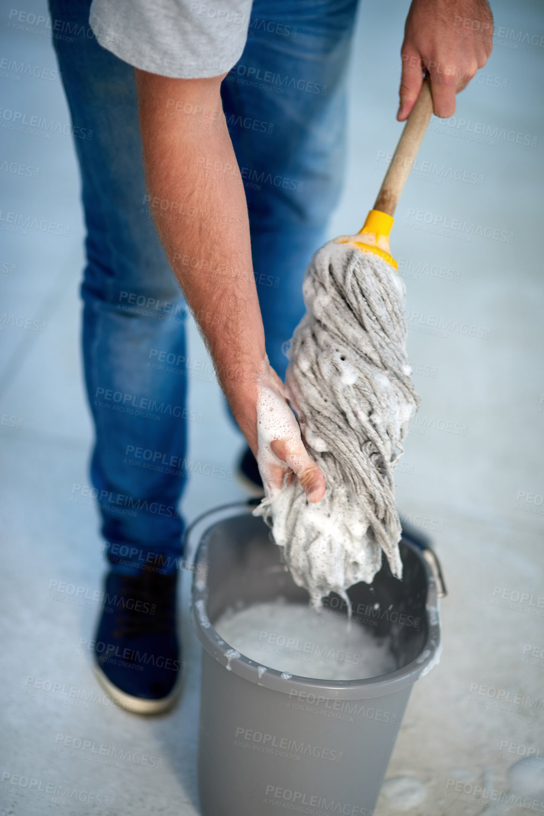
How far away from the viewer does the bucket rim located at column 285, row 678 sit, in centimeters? 95.9 centimeters
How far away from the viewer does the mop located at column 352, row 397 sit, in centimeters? 99.8 centimeters
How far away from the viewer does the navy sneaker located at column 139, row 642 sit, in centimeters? 130.9 centimeters
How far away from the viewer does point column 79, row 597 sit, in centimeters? 142.4 centimeters
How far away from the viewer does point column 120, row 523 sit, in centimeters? 133.1 centimeters
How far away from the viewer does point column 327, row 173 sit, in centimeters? 137.2 centimeters
